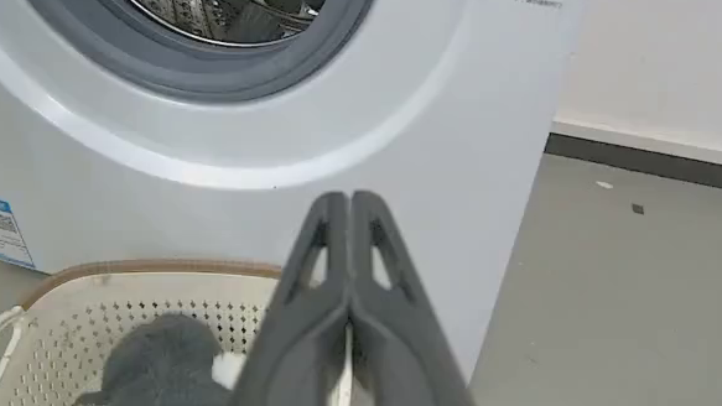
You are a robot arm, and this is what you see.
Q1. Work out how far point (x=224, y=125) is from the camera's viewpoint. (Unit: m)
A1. Point (x=224, y=125) sits about 0.528 meters away.

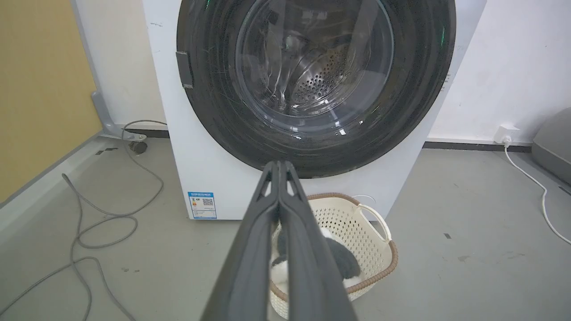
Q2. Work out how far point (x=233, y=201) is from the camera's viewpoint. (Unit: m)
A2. Point (x=233, y=201) sits about 0.614 meters away.

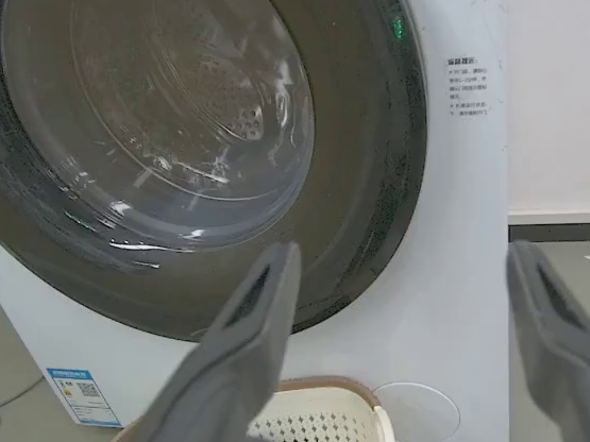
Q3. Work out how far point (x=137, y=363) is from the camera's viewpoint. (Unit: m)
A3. Point (x=137, y=363) sits about 0.687 meters away.

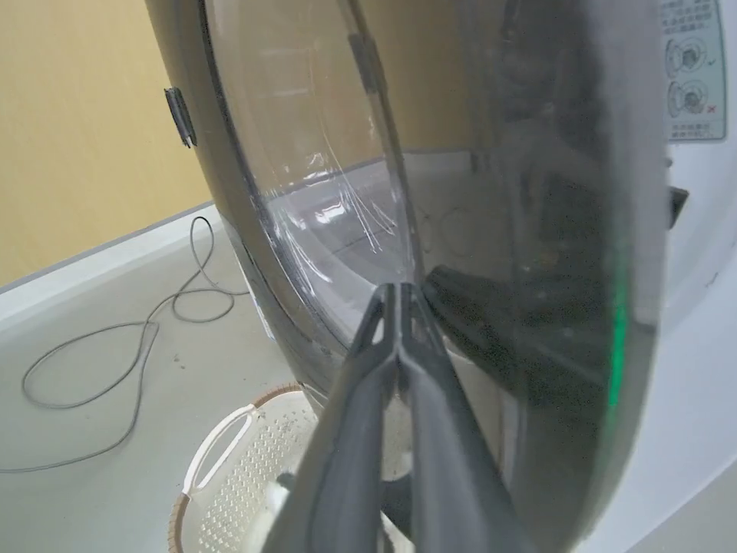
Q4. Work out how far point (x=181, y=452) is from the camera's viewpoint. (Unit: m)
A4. Point (x=181, y=452) sits about 0.620 meters away.

